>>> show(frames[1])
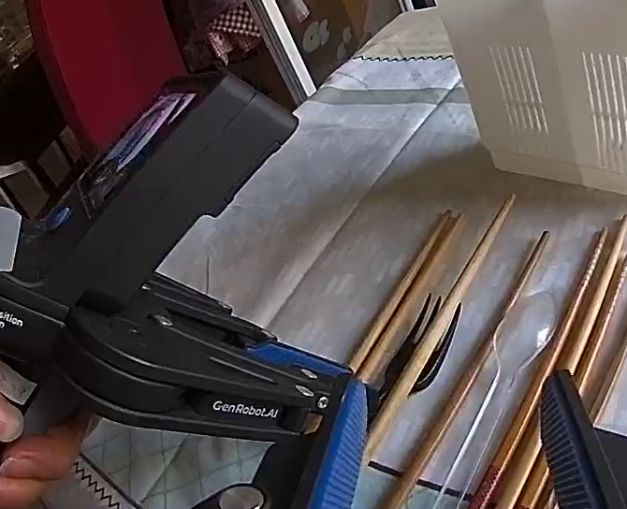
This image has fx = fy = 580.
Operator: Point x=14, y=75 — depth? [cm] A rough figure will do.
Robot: 154 centimetres
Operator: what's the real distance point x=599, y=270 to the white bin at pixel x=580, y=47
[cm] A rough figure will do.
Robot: 11 centimetres
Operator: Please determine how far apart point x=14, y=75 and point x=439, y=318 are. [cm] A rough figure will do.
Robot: 170 centimetres
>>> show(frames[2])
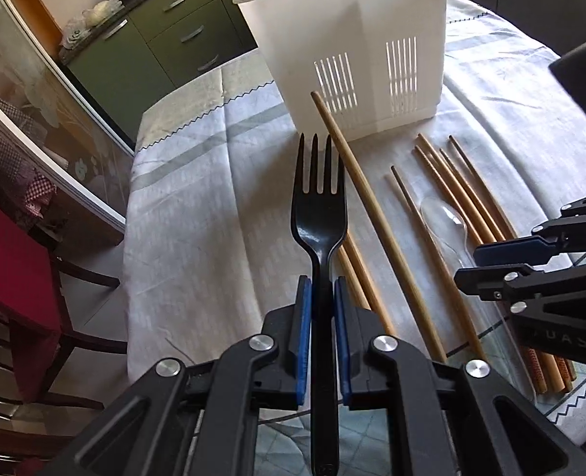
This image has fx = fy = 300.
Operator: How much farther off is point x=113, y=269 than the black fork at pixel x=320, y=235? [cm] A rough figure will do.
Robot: 118 centimetres
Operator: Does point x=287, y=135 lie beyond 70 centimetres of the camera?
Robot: no
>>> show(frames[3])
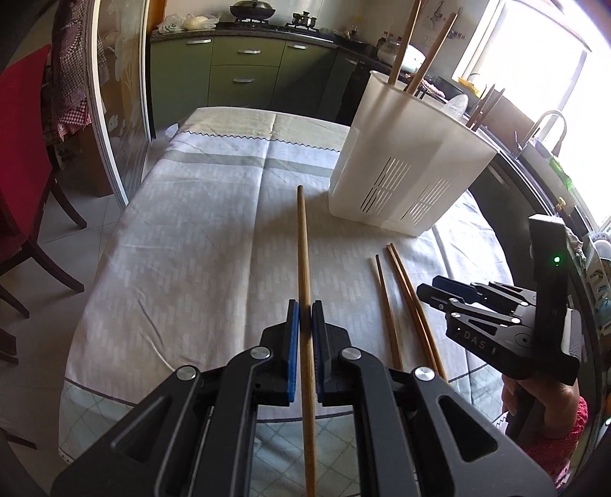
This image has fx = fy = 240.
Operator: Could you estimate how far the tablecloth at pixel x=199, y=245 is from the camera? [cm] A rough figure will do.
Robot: 20 centimetres
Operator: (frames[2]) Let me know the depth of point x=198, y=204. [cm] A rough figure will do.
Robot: 29 centimetres
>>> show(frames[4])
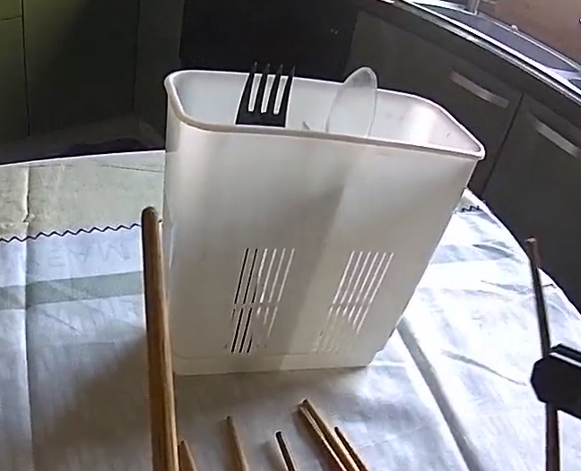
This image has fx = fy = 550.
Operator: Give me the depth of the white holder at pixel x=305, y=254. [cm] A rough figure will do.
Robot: 26 centimetres
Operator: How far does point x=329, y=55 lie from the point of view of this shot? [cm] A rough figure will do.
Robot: 123 centimetres
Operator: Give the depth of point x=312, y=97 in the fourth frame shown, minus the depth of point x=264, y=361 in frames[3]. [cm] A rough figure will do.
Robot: 21 centimetres
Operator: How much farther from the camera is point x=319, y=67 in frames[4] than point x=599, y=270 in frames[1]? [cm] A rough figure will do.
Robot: 100 centimetres
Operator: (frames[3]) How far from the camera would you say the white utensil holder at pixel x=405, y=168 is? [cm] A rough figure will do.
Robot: 20 centimetres
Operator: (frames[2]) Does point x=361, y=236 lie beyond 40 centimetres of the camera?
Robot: no
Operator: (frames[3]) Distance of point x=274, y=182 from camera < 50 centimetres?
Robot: yes
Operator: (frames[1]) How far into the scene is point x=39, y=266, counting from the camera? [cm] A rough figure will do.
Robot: 16 centimetres
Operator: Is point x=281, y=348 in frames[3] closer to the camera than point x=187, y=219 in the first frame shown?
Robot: yes
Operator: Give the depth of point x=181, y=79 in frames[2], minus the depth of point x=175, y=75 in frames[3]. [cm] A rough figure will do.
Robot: 46 centimetres
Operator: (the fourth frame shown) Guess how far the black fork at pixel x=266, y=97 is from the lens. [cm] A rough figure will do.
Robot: 27 centimetres
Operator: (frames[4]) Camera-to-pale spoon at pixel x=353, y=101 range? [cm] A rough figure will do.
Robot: 24 centimetres
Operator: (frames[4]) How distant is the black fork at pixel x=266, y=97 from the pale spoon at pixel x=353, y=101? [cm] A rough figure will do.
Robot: 5 centimetres
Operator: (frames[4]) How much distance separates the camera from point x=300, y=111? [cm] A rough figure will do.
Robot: 28 centimetres
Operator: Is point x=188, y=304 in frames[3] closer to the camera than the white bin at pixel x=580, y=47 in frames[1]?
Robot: yes
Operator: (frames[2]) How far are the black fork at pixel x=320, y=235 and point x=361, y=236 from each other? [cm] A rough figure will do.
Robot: 10 centimetres
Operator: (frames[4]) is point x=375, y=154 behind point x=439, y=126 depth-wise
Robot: no
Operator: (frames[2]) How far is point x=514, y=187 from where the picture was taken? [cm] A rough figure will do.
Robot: 19 centimetres
